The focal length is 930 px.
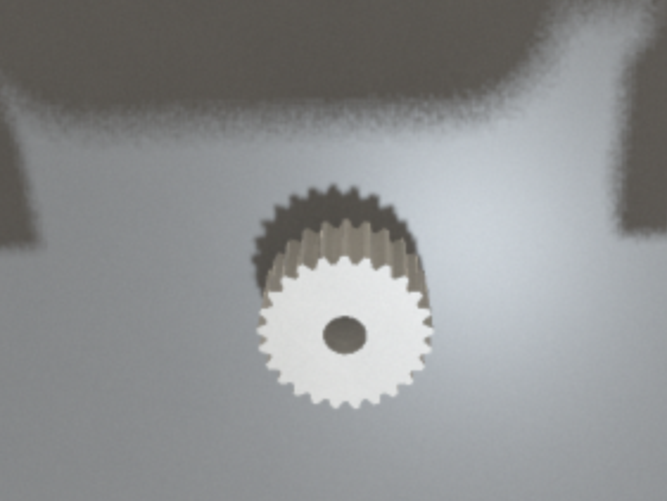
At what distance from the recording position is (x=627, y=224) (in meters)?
0.183

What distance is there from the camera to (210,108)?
17.6cm

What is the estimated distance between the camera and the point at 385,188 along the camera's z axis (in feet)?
0.596

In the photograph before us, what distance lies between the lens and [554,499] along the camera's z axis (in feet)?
0.696

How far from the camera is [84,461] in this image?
0.212m
